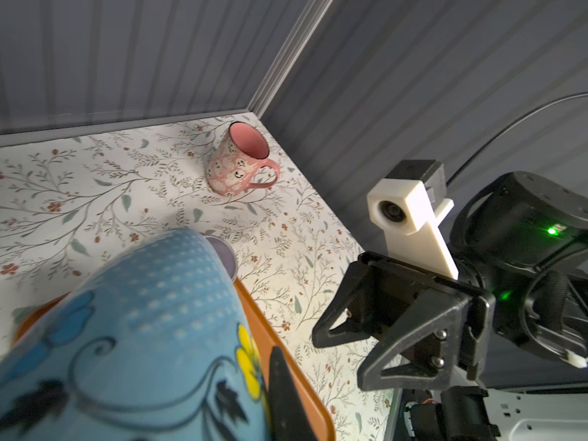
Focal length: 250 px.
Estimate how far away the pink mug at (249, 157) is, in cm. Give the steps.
Actual size ≈ 12.8 cm
Edge pixels: (230, 195), (261, 135)
Apparent size = √((261 - 230)² + (195 - 135)²) = 68 px
Distance from the camera = focal length × actual size / apparent size = 250 × 12.8 / 68 = 47.1 cm
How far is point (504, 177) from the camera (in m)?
0.205
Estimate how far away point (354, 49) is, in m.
0.593
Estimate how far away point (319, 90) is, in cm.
67.2
